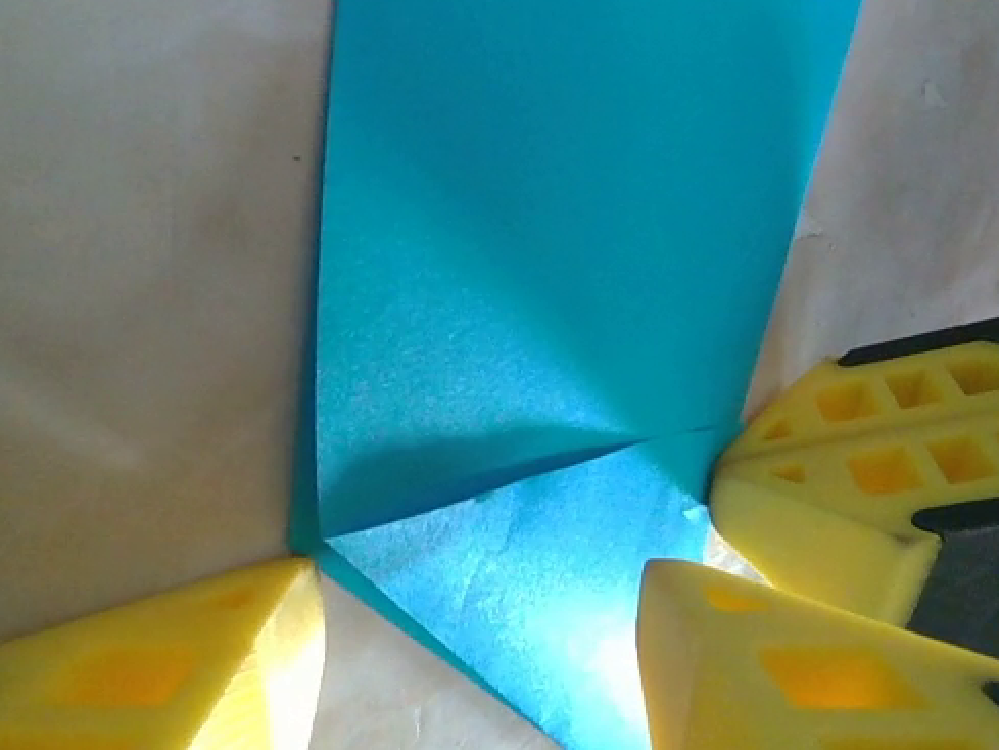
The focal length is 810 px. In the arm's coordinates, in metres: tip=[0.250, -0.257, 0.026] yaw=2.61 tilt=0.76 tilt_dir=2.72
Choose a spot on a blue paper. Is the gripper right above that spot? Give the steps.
Blue paper: at (589, 154)
Spot straight below the gripper: (410, 544)
Offset right in the image ≈ 0.030 m
Offset up in the image ≈ 0.046 m
Image right, in the arm's axes = (cos(yaw), sin(yaw)) = (cos(2.61), sin(2.61)) = (-0.862, 0.507)
Image up, in the arm's axes = (-sin(yaw), cos(yaw)) = (-0.507, -0.862)
Move = offset right × image right + offset up × image up = 0.030 × (-0.862, 0.507) + 0.046 × (-0.507, -0.862) = (-0.049, -0.024) m
New position = tip + move = (0.250, -0.257) + (-0.049, -0.024) = (0.201, -0.281) m
Length of the move = √((-0.049)² + (-0.024)²) = 0.055 m
Lined up (within 0.02 m)? 0.055 ≥ 0.02, so no
